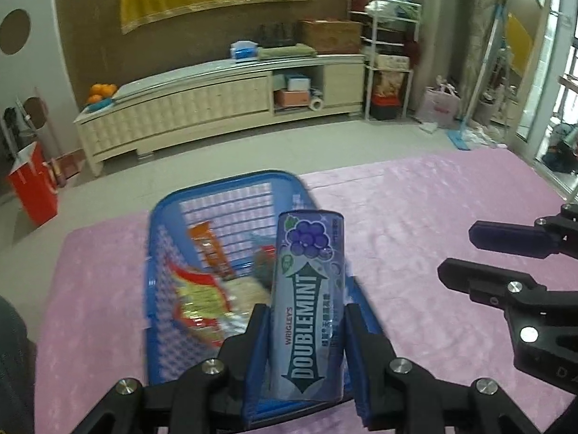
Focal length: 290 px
Moving the pink cloth @ (x=419, y=225) away from the photo's centre by pulling: which side is the puller on, right or left?
Right.
Suppose I mirror this picture across its vertical axis. Would the pink cloth @ (x=419, y=225) then appear on the right or left?
Left.
